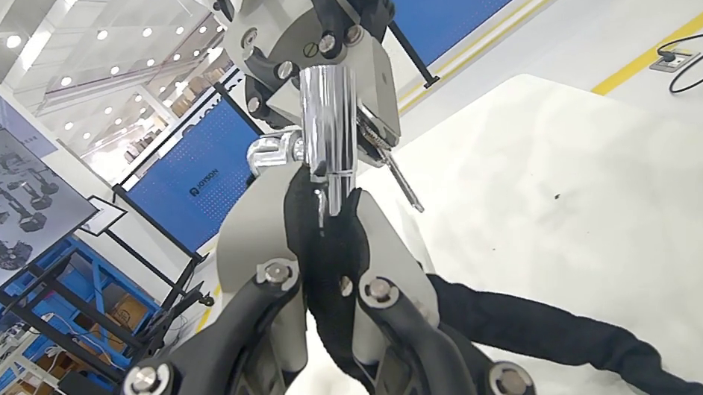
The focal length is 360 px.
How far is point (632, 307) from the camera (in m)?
0.226
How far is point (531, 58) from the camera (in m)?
2.041
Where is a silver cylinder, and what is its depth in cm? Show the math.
Location: (330, 114)
Edges: (326, 65), (335, 215)
Size in pixels = √((335 - 326)² + (215 - 65)²) = 150 px
Actual size ≈ 4.8 cm
Distance from the camera = focal length × actual size / size in pixels = 360 × 4.8 / 150 = 11.5 cm
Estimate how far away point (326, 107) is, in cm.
11.3
